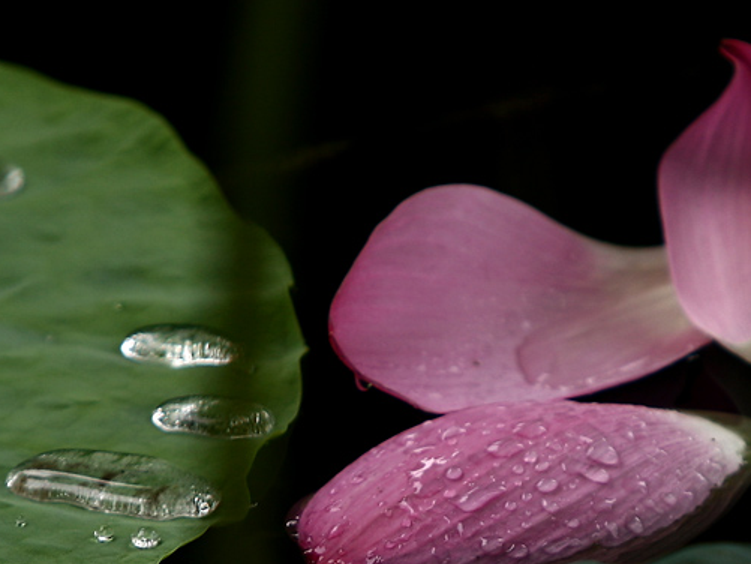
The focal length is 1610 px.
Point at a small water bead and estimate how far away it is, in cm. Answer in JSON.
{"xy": [114, 485], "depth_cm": 29.7}
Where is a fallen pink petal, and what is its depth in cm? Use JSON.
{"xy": [526, 491], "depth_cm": 27.1}
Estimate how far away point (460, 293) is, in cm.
32.8
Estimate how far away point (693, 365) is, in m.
0.338
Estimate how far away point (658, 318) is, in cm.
34.2
